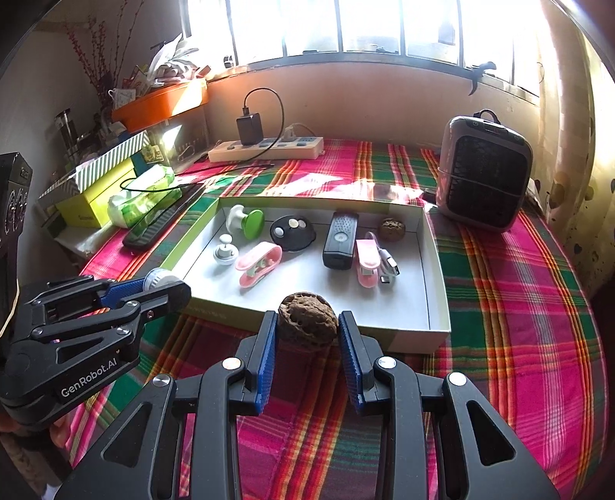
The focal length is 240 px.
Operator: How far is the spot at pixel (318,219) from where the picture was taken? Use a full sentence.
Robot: Relative to the camera, the spot at pixel (318,219) sits at a depth of 26.9 centimetres.
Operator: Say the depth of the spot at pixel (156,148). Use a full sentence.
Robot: Relative to the camera, the spot at pixel (156,148) sits at a depth of 48.0 centimetres.
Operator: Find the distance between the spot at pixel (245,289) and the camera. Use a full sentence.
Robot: The depth of the spot at pixel (245,289) is 21.2 centimetres.
